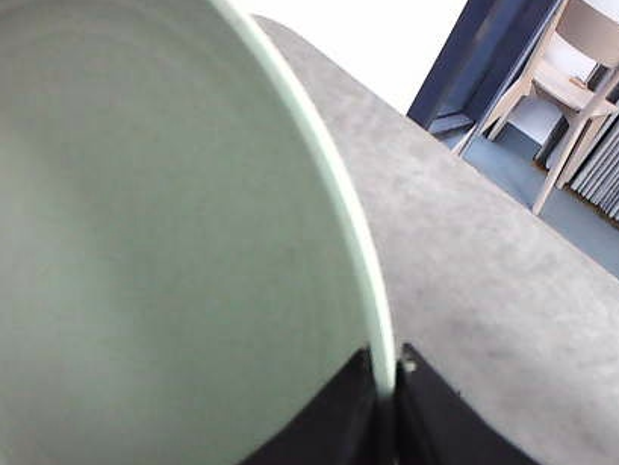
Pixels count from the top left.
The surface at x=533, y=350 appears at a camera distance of 58 cm.
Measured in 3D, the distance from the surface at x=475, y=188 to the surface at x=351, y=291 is 68 cm.
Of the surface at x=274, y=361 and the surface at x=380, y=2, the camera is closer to the surface at x=274, y=361.
